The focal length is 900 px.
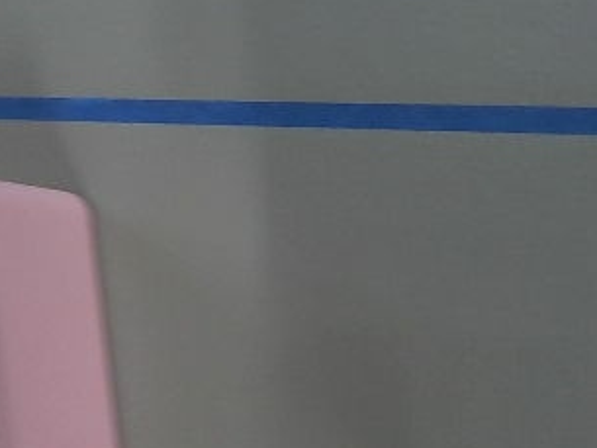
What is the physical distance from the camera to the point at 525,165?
33.6 cm

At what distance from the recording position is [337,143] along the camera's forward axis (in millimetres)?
355

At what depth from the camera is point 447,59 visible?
1.123 ft

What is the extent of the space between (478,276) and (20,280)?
16.8cm

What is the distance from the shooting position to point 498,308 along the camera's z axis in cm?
34.1

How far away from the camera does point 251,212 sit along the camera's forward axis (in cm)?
36.6

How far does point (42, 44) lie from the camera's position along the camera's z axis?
38.9 cm

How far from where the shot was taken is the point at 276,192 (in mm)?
363

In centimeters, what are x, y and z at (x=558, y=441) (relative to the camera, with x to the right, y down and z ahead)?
(9.7, 8.1, 33.7)

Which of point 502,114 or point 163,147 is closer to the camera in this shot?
point 502,114

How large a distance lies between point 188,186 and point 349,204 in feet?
0.223

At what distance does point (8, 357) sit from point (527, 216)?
19.2 centimetres

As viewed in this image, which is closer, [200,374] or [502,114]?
[502,114]

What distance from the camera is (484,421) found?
0.345m

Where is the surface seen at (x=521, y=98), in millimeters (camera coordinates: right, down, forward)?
(83, -47, 336)

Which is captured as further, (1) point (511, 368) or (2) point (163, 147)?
(2) point (163, 147)

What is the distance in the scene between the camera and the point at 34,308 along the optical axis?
325mm

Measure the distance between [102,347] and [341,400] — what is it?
101 millimetres

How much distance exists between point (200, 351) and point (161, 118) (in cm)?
9.8

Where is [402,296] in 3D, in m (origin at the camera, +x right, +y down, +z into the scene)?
(0.040, 0.028, 0.351)

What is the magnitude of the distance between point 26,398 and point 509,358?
0.176m
